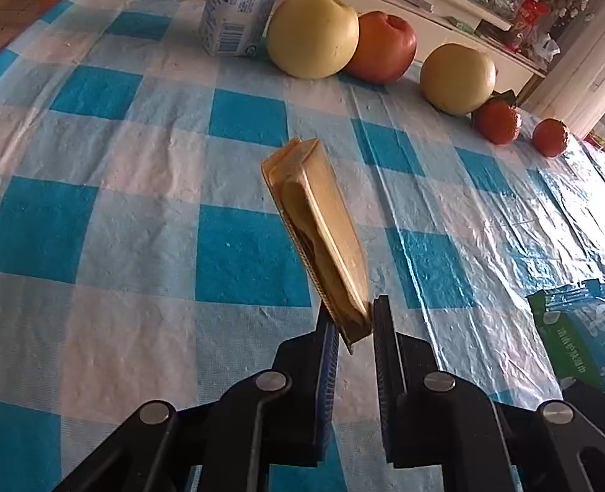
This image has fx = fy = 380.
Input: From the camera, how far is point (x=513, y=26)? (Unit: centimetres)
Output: Roughly 126.3 cm.
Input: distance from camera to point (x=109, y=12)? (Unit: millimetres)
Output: The camera is 279 mm from point (x=109, y=12).
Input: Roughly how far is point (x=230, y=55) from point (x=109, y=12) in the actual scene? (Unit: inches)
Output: That's roughly 5.4 in.
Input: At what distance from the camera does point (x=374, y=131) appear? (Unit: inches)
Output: About 11.7 in.
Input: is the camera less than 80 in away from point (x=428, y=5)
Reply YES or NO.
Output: YES
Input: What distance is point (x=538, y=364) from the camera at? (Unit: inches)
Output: Looks like 8.1 in.
